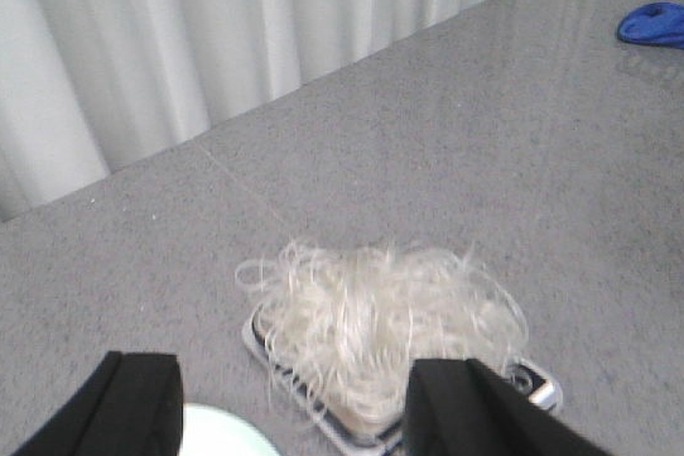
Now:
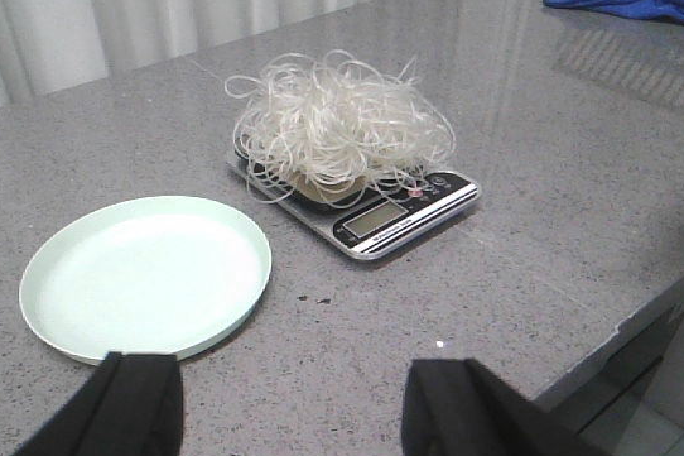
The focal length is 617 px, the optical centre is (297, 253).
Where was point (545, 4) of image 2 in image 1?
[620, 38]
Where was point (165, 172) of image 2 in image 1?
[172, 342]
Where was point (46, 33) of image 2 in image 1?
[31, 142]
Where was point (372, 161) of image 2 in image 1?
hidden
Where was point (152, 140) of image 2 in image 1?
[156, 286]
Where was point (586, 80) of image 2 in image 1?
[678, 170]
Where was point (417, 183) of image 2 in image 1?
hidden
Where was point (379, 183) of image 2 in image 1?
hidden
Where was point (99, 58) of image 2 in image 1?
[95, 160]
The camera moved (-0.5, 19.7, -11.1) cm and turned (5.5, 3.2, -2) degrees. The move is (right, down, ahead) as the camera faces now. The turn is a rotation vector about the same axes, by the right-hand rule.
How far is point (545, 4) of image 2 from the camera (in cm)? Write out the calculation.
In image 1: (620, 38)
Lens distortion: small
Without the rotation = (620, 38) rotated by (-5.5, -3.2, 2) degrees = (575, 117)
Parallax in y = 117 − 4 = 113 px
Pixels from centre = 117 − 253 = -136 px
Depth = (focal length × move down − pixels from centre × move ahead) / parallax = (617 × 19.7 − (-136) × (-11.1)) / 113 = (12154.9 − 1509.6) / 113 = 10645.3 / 113 = 94.2 cm
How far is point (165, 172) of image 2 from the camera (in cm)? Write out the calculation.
In image 1: (172, 342)
Lens distortion: small
Without the rotation = (172, 342) rotated by (-5.5, -3.2, 2) degrees = (129, 400)
Parallax in y = 400 − 172 = 228 px
Pixels from centre = 400 − 253 = 147 px
Depth = (focal length × move down − pixels from centre × move ahead) / parallax = (617 × 19.7 − 147 × (-11.1)) / 228 = (12154.9 − (-1631.7)) / 228 = 13786.6 / 228 = 60.5 cm
